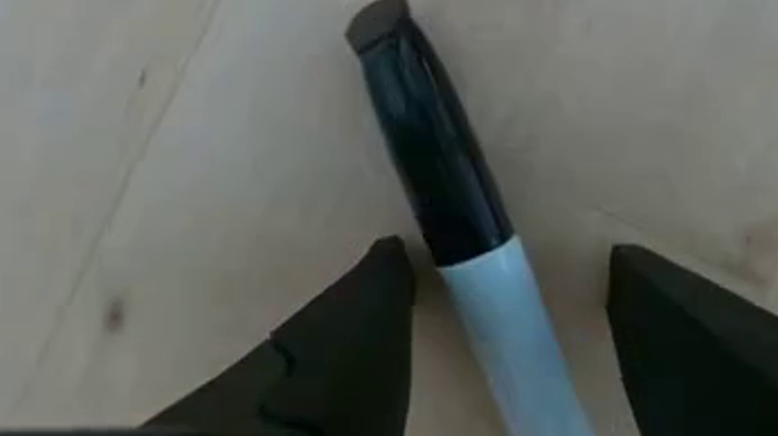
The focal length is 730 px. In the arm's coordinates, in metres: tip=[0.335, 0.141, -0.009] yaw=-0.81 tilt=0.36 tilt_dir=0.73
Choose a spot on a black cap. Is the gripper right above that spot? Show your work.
Black cap: pixel (437, 169)
Spot straight below the gripper: (505, 269)
Gap right in the picture ≈ -0.010 m
Gap up in the picture ≈ 0.015 m
Picture right, in the arm's axes = (cos(yaw), sin(yaw)) = (cos(-0.81), sin(-0.81)) = (0.689, -0.724)
Picture up, in the arm's axes = (-sin(yaw), cos(yaw)) = (0.724, 0.689)
Move = gap right * picture right + gap up * picture up = -0.010 * (0.689, -0.724) + 0.015 * (0.724, 0.689) = (0.004, 0.018) m
Target = tip + move = (0.335, 0.141) + (0.004, 0.018) = (0.339, 0.159) m
Length of the move = sqrt(0.004^2 + 0.018^2) = 0.018 m
Lined up (within 0.02 m)? 0.018 < 0.02, so yes
